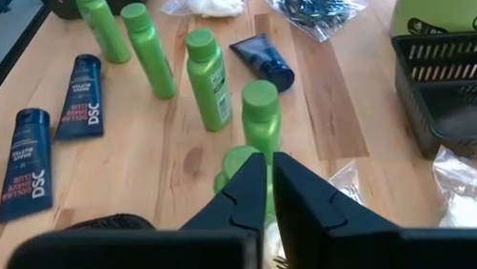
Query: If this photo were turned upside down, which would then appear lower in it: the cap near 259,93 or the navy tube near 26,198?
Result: the cap
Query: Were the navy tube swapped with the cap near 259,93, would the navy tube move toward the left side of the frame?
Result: no
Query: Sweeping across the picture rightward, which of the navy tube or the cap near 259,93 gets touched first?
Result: the navy tube
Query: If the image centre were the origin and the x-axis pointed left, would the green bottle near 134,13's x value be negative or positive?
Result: positive
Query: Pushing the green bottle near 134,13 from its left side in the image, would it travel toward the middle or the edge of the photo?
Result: the middle
